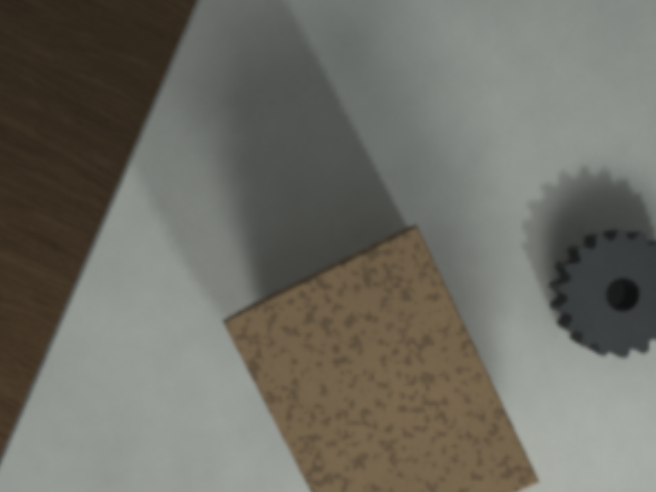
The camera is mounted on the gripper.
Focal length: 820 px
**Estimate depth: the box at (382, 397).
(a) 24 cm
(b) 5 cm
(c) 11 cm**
(a)

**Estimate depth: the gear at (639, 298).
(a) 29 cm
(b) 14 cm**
(a)

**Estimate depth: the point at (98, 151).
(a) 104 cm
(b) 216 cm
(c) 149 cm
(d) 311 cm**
(a)

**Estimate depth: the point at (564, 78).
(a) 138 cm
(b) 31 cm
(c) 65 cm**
(b)

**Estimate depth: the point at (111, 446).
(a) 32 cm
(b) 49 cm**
(a)

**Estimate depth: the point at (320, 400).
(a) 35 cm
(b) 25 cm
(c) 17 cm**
(b)

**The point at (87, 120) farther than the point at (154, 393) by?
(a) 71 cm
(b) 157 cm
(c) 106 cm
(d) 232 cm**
(a)

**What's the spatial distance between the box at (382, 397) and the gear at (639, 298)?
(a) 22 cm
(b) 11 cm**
(b)

